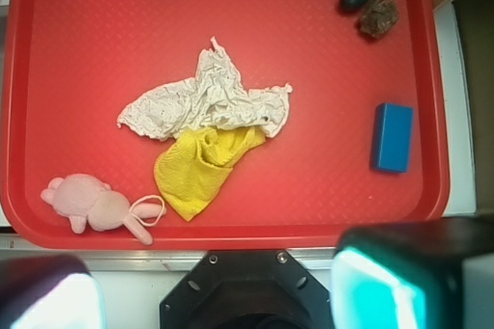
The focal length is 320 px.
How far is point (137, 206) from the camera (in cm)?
29.2
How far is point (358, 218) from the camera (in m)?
0.303
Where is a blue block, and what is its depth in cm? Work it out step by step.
Location: (391, 137)
Opposite edges: (389, 172), (396, 104)
Size in the image = √((396 − 389)² + (172 − 104)²) = 68 px
Real size ≈ 6.8 cm
Distance = focal length × real size / size in the image = 320 × 6.8 / 68 = 32.0 cm
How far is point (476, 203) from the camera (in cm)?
31.3
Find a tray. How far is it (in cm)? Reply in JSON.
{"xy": [72, 41], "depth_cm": 31.9}
